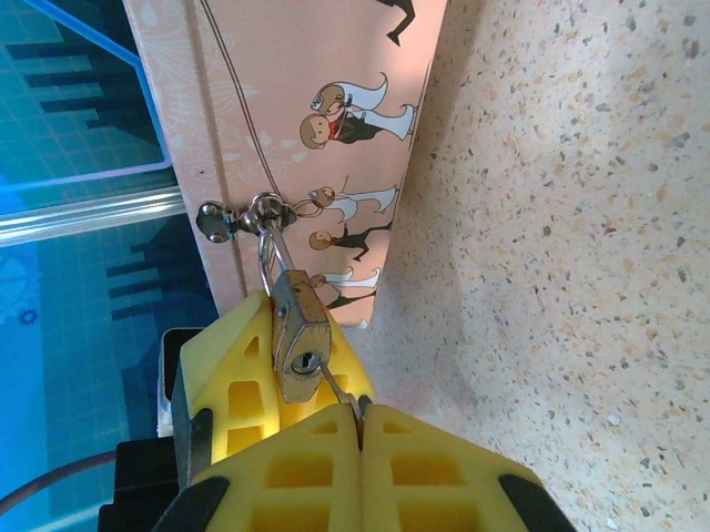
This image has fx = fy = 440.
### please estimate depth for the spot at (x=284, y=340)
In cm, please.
11.8

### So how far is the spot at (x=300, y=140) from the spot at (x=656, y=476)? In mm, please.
151

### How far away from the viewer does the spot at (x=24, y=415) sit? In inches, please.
25.5

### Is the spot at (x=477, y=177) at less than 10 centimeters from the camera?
no

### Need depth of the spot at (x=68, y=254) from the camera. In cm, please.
77.4

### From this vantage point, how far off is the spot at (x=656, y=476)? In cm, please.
12.4

